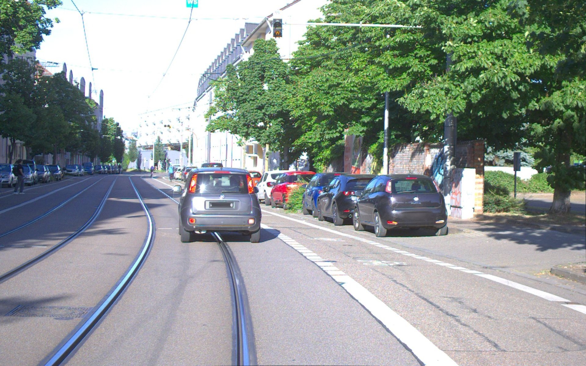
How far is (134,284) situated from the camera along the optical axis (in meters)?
13.7

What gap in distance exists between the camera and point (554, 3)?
1336 centimetres

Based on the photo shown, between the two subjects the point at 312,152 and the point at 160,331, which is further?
the point at 312,152

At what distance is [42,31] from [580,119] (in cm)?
1810

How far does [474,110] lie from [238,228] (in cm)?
1134

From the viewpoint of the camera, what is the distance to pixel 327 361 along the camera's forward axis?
27.1 feet

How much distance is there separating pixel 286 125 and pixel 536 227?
92.2ft

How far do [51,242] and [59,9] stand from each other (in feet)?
64.2

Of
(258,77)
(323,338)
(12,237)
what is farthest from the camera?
(258,77)

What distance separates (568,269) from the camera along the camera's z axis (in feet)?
50.8

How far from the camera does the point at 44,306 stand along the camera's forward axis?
11212 millimetres

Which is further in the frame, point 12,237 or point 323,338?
point 12,237

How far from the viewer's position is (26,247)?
61.2 ft

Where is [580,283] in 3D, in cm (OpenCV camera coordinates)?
(404, 144, 1460)

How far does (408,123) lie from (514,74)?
17.0 meters

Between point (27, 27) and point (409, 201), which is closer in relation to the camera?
point (409, 201)

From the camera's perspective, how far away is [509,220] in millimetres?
27628

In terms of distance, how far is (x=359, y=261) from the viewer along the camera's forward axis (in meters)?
17.2

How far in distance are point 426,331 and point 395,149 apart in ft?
96.7

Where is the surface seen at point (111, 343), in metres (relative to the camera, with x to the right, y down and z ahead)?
(-1.54, 1.40, 8.96)

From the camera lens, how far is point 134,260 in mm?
16853

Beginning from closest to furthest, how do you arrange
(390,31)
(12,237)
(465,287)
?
(465,287), (12,237), (390,31)

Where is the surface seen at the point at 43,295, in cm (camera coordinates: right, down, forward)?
(-287, 133, 1212)
